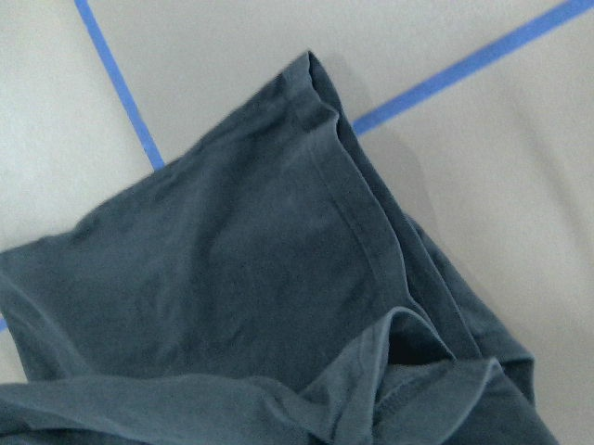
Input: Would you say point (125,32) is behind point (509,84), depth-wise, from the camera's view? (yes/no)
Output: yes
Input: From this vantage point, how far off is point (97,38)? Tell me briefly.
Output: Depth: 31.7 cm.
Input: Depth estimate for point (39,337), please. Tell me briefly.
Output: Roughly 35.5 cm from the viewpoint.
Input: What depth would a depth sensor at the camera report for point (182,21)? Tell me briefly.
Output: About 29.4 cm from the camera.
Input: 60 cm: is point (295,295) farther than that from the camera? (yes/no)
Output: no
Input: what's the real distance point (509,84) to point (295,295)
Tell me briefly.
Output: 17.5 cm or so.
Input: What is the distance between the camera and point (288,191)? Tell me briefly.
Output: 27.3 cm, roughly.
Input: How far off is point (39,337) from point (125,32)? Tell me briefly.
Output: About 25.4 cm, straight-line.
